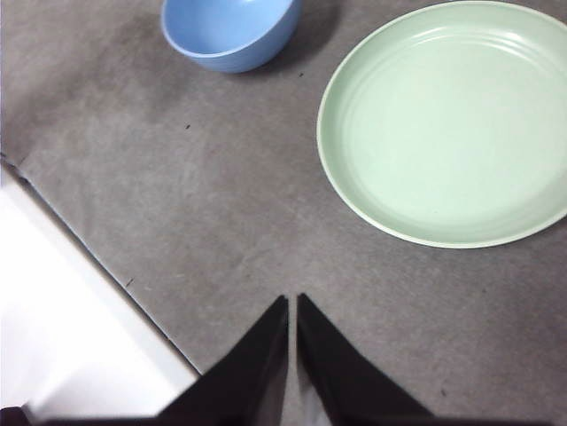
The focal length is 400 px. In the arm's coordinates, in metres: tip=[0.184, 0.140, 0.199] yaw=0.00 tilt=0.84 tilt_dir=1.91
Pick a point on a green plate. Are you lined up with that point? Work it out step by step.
Green plate: pixel (447, 121)
Going straight down, the gripper lands at: (378, 351)
Gap right in the picture: about 0.068 m
Gap up in the picture: about 0.170 m
Picture right, in the arm's axes = (cos(yaw), sin(yaw)) = (cos(0.00), sin(0.00)) = (1.000, 0.000)
Picture up, in the arm's axes = (-sin(yaw), cos(yaw)) = (0.000, 1.000)
Move = gap right * picture right + gap up * picture up = 0.068 * (1.000, 0.000) + 0.170 * (0.000, 1.000) = (0.068, 0.170) m
New position = tip + move = (0.184, 0.140) + (0.068, 0.170) = (0.252, 0.310) m
Length of the move = sqrt(0.068^2 + 0.170^2) = 0.183 m
Lined up (within 0.02 m)? 0.183 >= 0.02, so no
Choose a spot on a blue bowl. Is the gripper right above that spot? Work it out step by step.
Blue bowl: pixel (231, 31)
Going straight down, the gripper lands at: (378, 351)
Gap right in the picture: about -0.123 m
Gap up in the picture: about 0.313 m
Picture right, in the arm's axes = (cos(yaw), sin(yaw)) = (cos(0.00), sin(0.00)) = (1.000, 0.000)
Picture up, in the arm's axes = (-sin(yaw), cos(yaw)) = (0.000, 1.000)
Move = gap right * picture right + gap up * picture up = -0.123 * (1.000, 0.000) + 0.313 * (0.000, 1.000) = (-0.123, 0.313) m
New position = tip + move = (0.184, 0.140) + (-0.123, 0.313) = (0.061, 0.453) m
Length of the move = sqrt((-0.123)^2 + 0.313^2) = 0.336 m
Lined up (within 0.02 m)? 0.336 >= 0.02, so no
